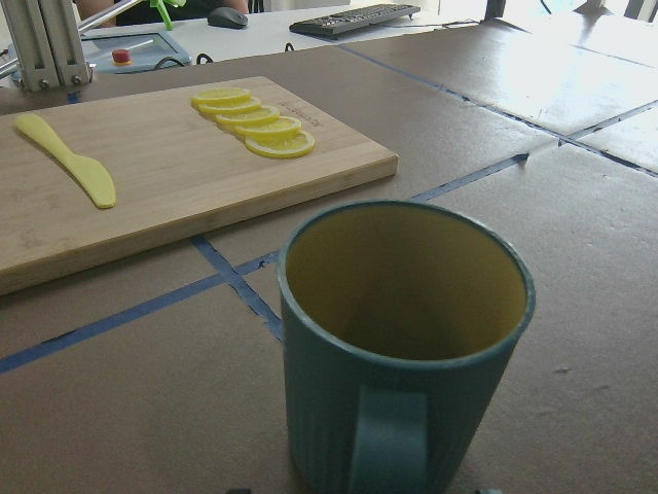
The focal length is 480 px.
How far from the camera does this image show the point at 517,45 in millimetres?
832

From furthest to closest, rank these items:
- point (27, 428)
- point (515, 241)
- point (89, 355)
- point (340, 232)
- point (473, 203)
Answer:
1. point (473, 203)
2. point (515, 241)
3. point (89, 355)
4. point (27, 428)
5. point (340, 232)

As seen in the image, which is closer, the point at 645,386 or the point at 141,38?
the point at 645,386

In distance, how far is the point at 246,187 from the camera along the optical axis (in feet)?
1.14

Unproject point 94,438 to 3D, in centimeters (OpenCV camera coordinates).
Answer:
(-10.0, 8.0, 20.2)

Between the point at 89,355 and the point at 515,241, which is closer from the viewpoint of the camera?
the point at 89,355

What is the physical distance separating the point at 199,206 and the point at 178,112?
0.571ft

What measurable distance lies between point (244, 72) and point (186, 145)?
259mm

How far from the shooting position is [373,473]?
0.11 m

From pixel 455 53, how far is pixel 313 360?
74.1 centimetres

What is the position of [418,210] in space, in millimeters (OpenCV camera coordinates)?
(34, -15, 184)

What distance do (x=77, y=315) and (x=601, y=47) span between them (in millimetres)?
954

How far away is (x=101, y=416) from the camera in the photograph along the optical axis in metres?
0.21

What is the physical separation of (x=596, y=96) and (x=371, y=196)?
1.425ft

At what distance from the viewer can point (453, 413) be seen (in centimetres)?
13.9

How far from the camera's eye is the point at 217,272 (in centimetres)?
29.4

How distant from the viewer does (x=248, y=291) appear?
28.2 centimetres

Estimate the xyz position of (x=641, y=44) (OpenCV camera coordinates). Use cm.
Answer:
(59.0, -38.8, 90.0)

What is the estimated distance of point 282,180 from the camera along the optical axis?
1.177 ft

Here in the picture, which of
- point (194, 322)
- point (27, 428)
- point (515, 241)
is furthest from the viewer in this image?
point (515, 241)

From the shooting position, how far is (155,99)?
478 mm

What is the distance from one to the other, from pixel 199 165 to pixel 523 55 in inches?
25.13
